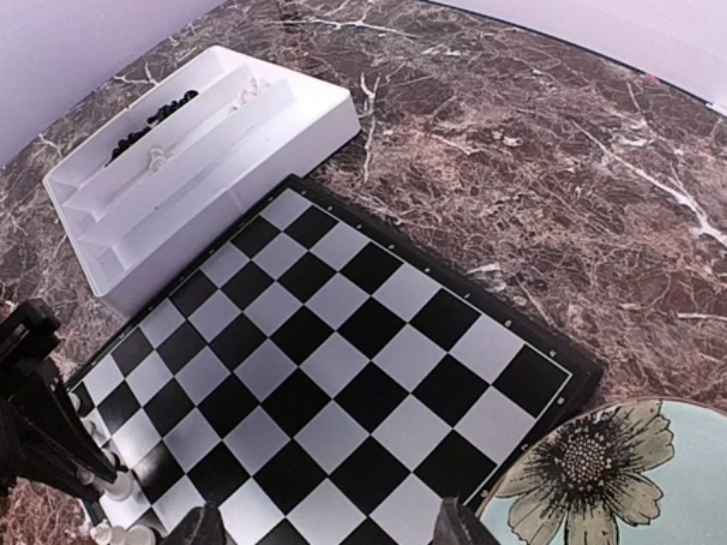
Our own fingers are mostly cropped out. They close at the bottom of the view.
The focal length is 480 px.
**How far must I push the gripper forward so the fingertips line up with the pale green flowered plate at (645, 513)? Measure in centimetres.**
That'd be 6.0 cm.

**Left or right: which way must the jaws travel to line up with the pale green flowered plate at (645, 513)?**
Looks like right.

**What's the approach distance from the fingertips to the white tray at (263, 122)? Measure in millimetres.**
Around 435 mm forward.

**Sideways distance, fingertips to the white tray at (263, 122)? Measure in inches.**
Roughly 2.7 in left.

